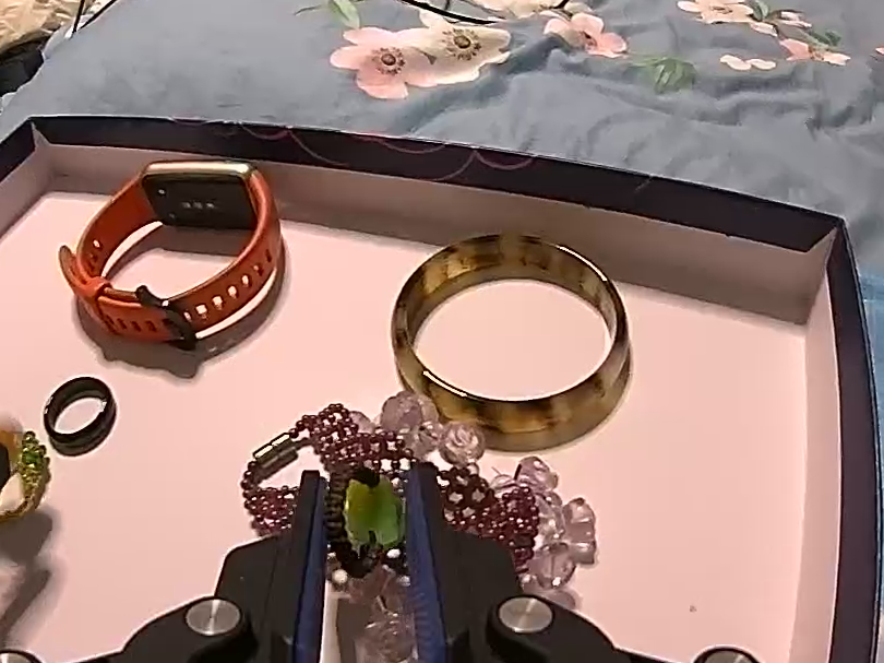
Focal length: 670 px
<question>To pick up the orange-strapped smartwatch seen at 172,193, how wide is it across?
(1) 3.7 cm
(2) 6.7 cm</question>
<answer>2</answer>
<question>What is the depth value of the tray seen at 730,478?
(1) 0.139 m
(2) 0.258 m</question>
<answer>1</answer>
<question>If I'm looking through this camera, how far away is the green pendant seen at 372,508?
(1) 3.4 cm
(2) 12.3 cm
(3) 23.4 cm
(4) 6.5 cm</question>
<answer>2</answer>
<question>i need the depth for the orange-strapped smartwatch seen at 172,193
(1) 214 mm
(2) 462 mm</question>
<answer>1</answer>
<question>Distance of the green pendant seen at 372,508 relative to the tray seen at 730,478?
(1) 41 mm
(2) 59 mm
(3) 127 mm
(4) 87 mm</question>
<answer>4</answer>
